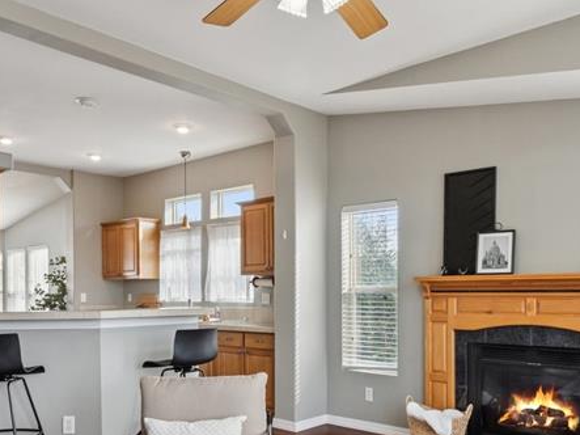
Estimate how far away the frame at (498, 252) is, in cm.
405.4
